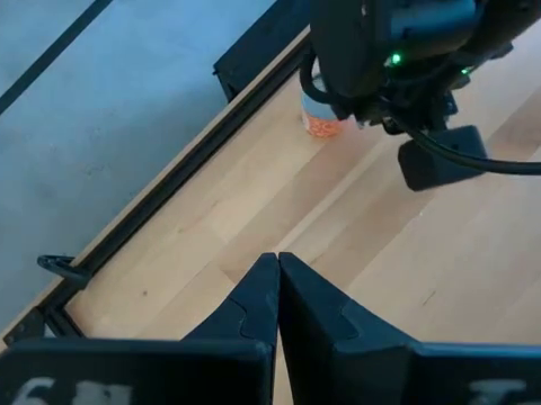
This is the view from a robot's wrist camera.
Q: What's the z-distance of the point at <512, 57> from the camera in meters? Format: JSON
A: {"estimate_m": 0.49}
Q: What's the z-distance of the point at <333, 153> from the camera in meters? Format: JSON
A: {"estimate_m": 0.48}
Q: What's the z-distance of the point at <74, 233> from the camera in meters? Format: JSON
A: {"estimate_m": 1.37}
